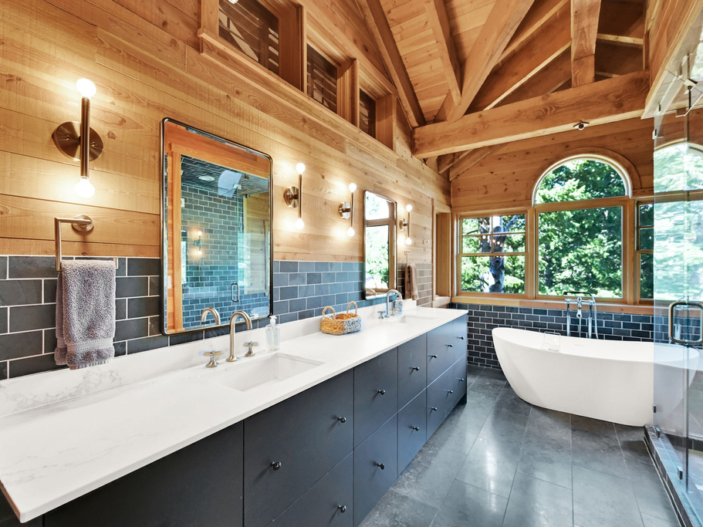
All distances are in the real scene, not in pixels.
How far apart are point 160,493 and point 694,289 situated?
2.44m

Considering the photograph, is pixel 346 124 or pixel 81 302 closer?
pixel 81 302

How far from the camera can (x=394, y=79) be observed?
126 inches

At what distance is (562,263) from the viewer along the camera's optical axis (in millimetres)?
4084

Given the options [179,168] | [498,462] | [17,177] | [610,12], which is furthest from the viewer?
[610,12]

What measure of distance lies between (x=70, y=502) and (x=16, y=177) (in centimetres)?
96

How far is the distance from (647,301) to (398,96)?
348 centimetres

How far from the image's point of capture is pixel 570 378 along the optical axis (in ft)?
9.47

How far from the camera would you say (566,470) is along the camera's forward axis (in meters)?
2.18

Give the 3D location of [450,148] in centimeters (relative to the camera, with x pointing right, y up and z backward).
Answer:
(103, 120, -341)

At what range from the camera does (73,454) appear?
31.1 inches

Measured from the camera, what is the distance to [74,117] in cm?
114

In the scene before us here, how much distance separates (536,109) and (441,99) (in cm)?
103

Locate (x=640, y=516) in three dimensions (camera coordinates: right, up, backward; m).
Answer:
(1.56, -1.37, -1.78)

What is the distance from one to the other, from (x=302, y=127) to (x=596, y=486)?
2.91 meters

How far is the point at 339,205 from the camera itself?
2.52 metres

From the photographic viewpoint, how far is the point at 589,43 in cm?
275

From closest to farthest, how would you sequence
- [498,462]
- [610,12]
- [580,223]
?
[498,462], [610,12], [580,223]

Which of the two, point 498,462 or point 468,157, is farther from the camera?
point 468,157

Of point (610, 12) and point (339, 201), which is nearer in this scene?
point (339, 201)

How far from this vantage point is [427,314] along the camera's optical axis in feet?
10.4

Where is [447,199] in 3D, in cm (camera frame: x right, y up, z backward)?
(135, 90, -463)

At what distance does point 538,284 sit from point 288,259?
11.6 feet
